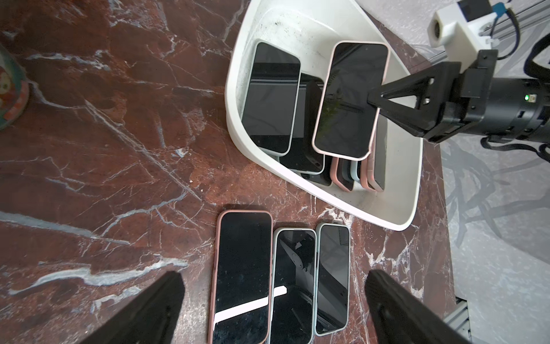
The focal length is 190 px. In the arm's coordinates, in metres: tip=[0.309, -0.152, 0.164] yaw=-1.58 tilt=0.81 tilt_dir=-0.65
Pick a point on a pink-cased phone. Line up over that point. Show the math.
Pink-cased phone: at (348, 98)
Spot straight below the gripper: (204, 236)
Error right in the image ≈ 0.155 m
Error up in the image ≈ 0.160 m
Image right, in the arm's axes = (cos(yaw), sin(yaw)) = (cos(-1.58), sin(-1.58)) = (-0.009, -1.000)
Image up, in the arm's axes = (-sin(yaw), cos(yaw)) = (1.000, -0.009)
Move = error right × image right + error up × image up = 0.155 × (-0.009, -1.000) + 0.160 × (1.000, -0.009) = (0.159, -0.156) m
Goal = tip + move = (0.309, -0.152) + (0.159, -0.156) = (0.468, -0.308) m
Distance to move = √(0.159² + (-0.156)²) = 0.223 m
Lined up before moving (within 0.02 m)? 0.223 ≥ 0.02, so no
